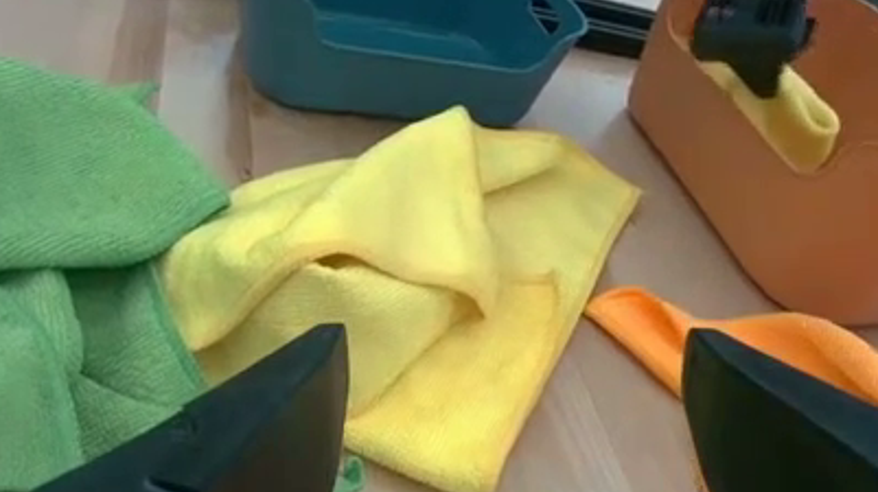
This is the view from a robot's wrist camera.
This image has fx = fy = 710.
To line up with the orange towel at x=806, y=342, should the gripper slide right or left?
Right

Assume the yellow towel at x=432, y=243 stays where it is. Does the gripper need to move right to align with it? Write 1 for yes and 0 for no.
0

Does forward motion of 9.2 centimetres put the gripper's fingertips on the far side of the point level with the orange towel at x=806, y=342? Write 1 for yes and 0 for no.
0

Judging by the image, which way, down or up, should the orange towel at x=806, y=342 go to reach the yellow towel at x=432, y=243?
Up

